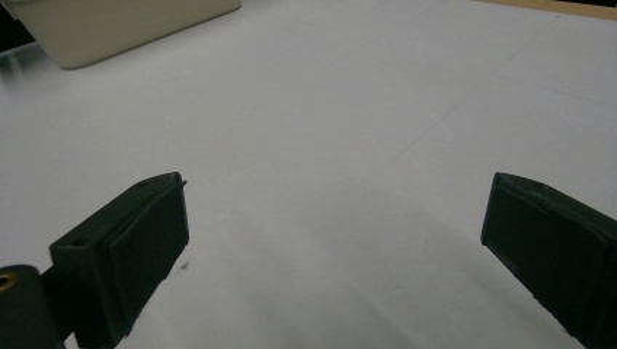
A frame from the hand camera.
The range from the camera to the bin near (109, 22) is 347 millimetres.
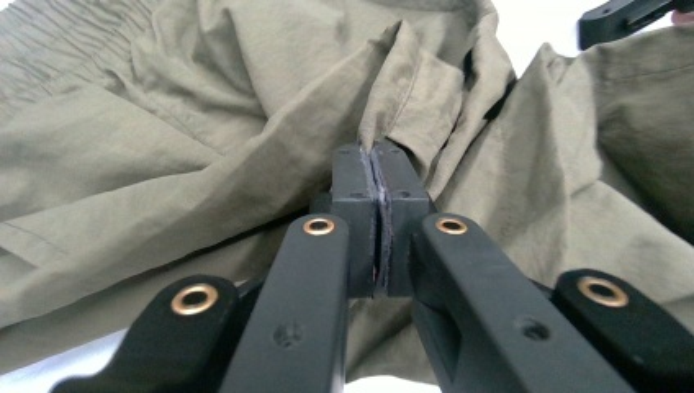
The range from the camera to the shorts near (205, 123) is 191 millimetres.
